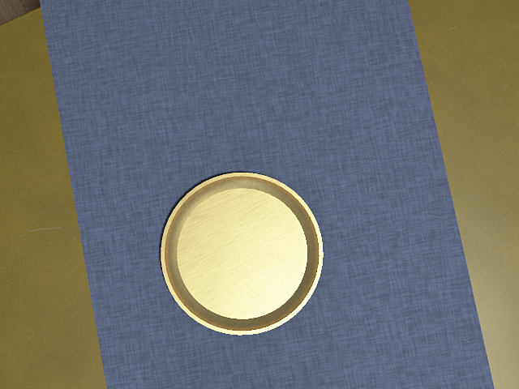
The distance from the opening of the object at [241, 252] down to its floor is 1 centimeter.
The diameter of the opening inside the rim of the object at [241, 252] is 15 centimeters.
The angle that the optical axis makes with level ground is 84°.
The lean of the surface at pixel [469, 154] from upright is 90°.
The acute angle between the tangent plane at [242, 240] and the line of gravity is 90°.
